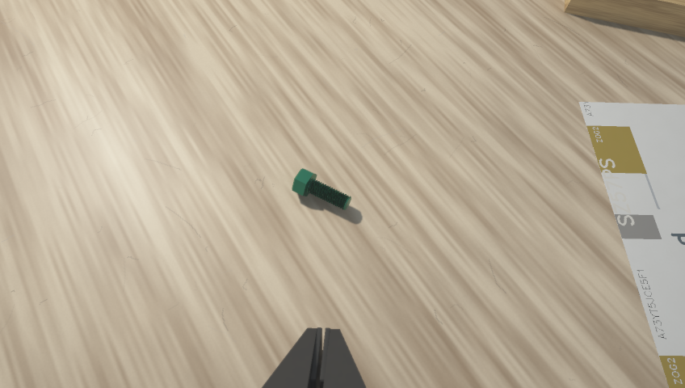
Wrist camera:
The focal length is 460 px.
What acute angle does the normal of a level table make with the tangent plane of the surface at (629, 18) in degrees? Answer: 0
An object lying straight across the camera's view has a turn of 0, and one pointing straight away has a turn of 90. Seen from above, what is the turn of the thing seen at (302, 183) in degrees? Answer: 28
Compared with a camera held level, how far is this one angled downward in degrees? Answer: 60
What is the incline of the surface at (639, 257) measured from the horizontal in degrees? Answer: 0
